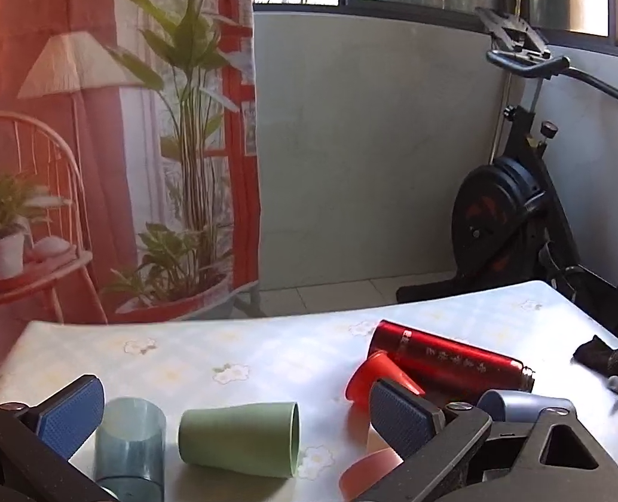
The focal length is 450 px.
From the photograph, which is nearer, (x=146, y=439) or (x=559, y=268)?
(x=146, y=439)

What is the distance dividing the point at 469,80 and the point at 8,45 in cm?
147.1

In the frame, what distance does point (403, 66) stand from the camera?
143.9 centimetres

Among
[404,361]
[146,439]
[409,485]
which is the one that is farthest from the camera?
[404,361]

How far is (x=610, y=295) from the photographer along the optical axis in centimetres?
95.1

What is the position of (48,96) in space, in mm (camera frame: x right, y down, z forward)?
(-481, -305, 710)

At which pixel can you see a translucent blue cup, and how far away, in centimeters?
(128,440), 33.3 centimeters

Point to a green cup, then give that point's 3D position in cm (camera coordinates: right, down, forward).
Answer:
(241, 440), at (-5.5, 16.2, 35.5)

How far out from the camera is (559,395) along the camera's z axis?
485 mm

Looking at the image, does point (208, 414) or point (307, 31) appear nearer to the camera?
point (208, 414)

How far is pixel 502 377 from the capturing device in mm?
445

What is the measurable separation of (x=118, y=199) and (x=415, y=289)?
43.42 inches

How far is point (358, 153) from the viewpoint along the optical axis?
5.015 feet

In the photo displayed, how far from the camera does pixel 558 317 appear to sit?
649 mm

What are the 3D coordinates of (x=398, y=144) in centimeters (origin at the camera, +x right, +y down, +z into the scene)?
(32.6, -37.7, 155.1)

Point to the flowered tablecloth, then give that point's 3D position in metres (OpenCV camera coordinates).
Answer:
[184, 350], at (-0.160, 0.129, 0.552)

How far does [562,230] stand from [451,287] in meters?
0.527

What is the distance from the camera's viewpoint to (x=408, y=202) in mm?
1648

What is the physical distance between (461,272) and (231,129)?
964 mm

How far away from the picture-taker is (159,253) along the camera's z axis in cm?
103.2
